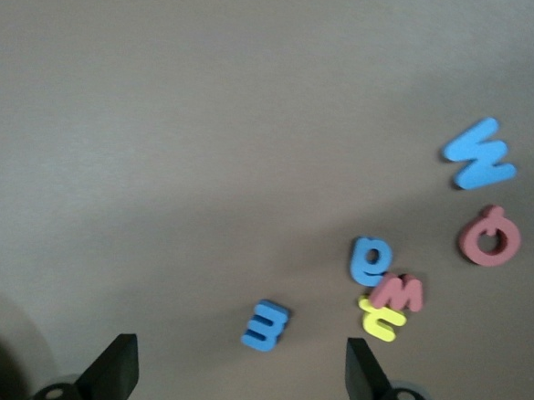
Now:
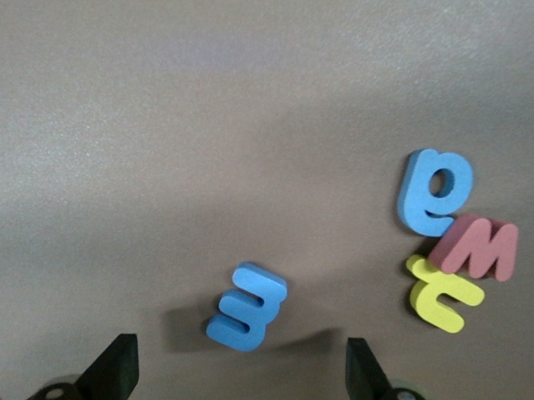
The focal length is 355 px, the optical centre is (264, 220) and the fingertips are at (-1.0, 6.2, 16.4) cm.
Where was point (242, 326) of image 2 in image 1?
[261, 336]
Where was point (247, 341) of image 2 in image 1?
[265, 345]
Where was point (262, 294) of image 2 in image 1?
[272, 318]
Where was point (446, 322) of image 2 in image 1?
[384, 335]
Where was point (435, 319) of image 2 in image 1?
[377, 333]
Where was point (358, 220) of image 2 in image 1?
[327, 276]
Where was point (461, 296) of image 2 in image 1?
[391, 320]
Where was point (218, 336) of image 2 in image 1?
[247, 342]
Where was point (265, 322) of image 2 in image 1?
[275, 335]
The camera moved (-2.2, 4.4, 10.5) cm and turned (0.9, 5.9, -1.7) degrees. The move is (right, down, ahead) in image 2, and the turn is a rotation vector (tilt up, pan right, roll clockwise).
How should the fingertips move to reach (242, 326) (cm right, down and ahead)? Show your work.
Same point in image 1: (261, 336)
Lens distortion: small, but the point shifts too little to triangulate reliably
Estimated depth ≈ 15.6 cm
Right of the camera = (x - centre x) · depth / focal length = (242 - 264) · 15.6 / 355 = -1.0 cm
Down from the camera = (y - centre y) · depth / focal length = (326 - 220) · 15.6 / 355 = 4.7 cm
Offset = (right, down, depth) - fingertips = (-1.0, 4.7, 15.6) - (-1.0, 6.2, 16.4) = (0.0, -1.5, -0.8) cm
Between the fingers? maybe
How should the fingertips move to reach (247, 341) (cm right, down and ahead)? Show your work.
Same point in image 1: (265, 345)
Lens distortion: small
With the camera's turn undone = (265, 345) rotated by (-0.9, -5.9, 1.7) degrees = (224, 351)
Parallax in x = 224 - 247 = -23 px
Pixels from centre = 224 - 264 = -40 px
Depth = (focal length · move right - pixels from centre · move ahead) / parallax = (355 · (-2.2) - (-40) · 10.5) / (-23) = (-781 - (-420)) / (-23) = -361 / (-23) = 15.7 cm
Right of the camera = (x - centre x) · depth / focal length = (247 - 264) · 15.7 / 355 = -0.8 cm
Down from the camera = (y - centre y) · depth / focal length = (341 - 220) · 15.7 / 355 = 5.4 cm
Offset = (right, down, depth) - fingertips = (-0.8, 5.4, 15.7) - (-1.0, 6.2, 16.4) = (0.2, -0.8, -0.7) cm
Between the fingers? yes
